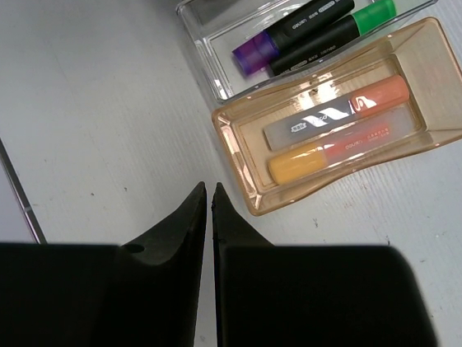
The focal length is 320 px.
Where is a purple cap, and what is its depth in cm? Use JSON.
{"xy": [259, 50], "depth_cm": 26.7}
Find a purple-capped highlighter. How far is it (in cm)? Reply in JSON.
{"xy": [323, 11], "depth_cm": 26.0}
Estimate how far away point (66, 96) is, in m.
0.314
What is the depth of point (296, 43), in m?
0.264
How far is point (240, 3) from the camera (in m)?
0.286
